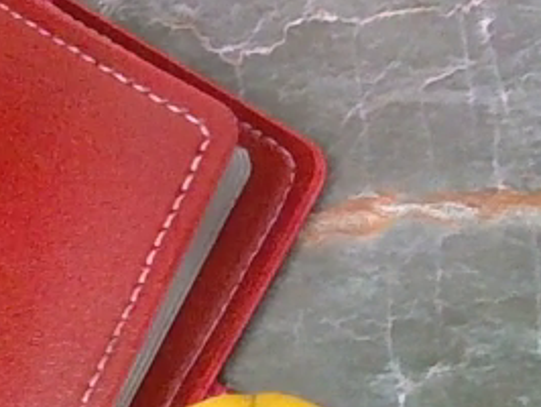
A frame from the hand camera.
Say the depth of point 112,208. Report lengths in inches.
approx. 4.4 in

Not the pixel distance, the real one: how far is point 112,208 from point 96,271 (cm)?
approx. 0.9 cm

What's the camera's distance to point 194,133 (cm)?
approx. 10.6 cm

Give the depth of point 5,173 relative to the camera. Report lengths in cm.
approx. 11.7 cm

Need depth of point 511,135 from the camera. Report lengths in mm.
approx. 112 mm

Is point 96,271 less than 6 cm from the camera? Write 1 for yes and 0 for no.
0

